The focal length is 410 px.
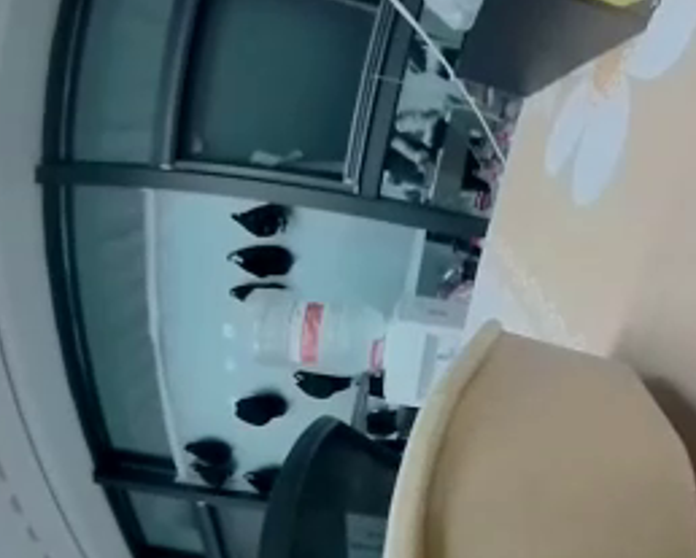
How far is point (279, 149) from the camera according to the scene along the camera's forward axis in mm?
2310

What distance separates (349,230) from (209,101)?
0.997m

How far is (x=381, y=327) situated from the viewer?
1597mm

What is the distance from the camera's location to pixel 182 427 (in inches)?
110.90

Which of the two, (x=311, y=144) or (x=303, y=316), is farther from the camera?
(x=311, y=144)

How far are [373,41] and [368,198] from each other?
2.377 ft

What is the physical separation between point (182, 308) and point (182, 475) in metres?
1.324

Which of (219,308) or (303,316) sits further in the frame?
(219,308)

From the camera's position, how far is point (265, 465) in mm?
2832

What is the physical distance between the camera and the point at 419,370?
150.9cm

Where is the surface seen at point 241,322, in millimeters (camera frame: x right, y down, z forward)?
(-611, 231, 2503)

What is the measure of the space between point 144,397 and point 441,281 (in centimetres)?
222.9

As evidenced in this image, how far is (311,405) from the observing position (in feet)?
8.623

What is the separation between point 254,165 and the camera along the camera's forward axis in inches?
91.73

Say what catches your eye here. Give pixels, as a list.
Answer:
- tub (543,548)

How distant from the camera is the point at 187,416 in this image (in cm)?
277.9

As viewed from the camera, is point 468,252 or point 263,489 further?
point 263,489

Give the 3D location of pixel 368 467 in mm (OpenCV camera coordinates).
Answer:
(22, 375, 796)
